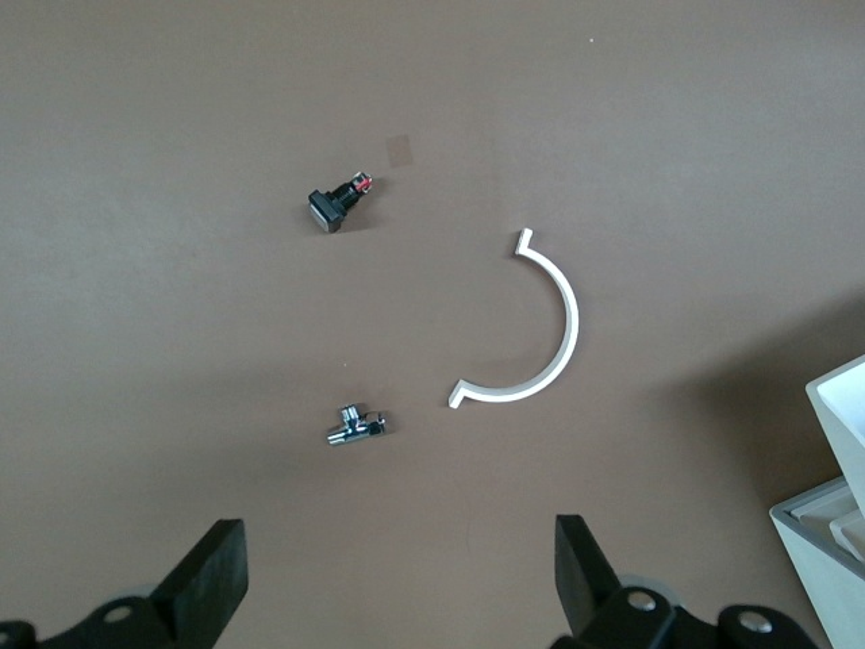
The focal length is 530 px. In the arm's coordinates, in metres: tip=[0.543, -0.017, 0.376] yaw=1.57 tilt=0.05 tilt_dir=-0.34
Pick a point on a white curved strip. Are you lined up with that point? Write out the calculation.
White curved strip: at (496, 395)
Where the gripper would land: (433, 339)
Gap right in the picture ≈ 0.063 m
Gap up in the picture ≈ -0.055 m
Picture right, in the arm's axes = (cos(yaw), sin(yaw)) = (cos(1.57), sin(1.57)) = (0.001, 1.000)
Picture up, in the arm's axes = (-sin(yaw), cos(yaw)) = (-1.000, 0.001)
Move = gap right · picture right + gap up · picture up = 0.063 · (0.001, 1.000) + (-0.055) · (-1.000, 0.001) = (0.055, 0.063) m
Target = tip + move = (0.543, -0.017) + (0.055, 0.063) = (0.598, 0.046) m
Distance to move = √(0.055² + 0.063²) = 0.084 m
Lined up (within 0.02 m)? 0.084 ≥ 0.02, so no
